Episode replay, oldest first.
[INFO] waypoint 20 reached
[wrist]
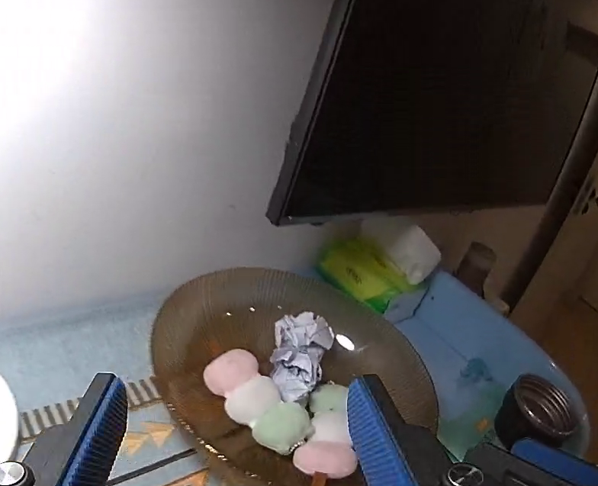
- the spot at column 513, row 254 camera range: 1534 mm.
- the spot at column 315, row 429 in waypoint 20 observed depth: 392 mm.
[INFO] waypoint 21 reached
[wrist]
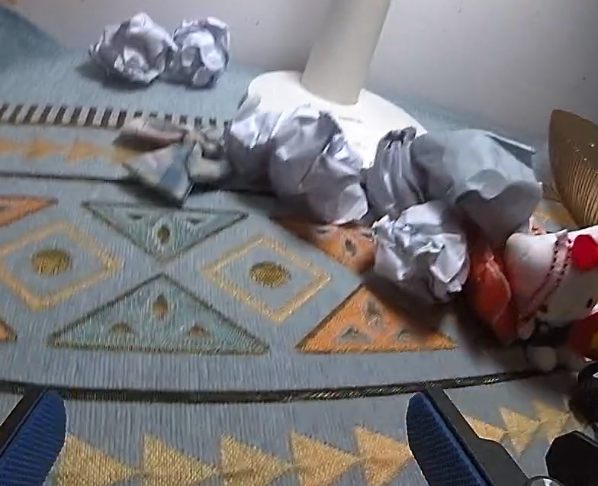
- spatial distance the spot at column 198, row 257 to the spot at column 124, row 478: 111 mm.
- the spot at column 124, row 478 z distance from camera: 127 mm.
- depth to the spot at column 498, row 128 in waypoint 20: 604 mm.
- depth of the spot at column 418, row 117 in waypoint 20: 453 mm.
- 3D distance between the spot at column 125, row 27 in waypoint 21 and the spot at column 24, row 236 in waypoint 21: 192 mm.
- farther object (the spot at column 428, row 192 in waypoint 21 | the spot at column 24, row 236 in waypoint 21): The spot at column 428, row 192 in waypoint 21.
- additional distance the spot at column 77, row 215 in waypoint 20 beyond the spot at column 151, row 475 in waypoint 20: 59 mm.
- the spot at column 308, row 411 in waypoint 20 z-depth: 426 mm.
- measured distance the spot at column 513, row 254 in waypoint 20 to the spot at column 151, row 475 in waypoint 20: 1503 mm.
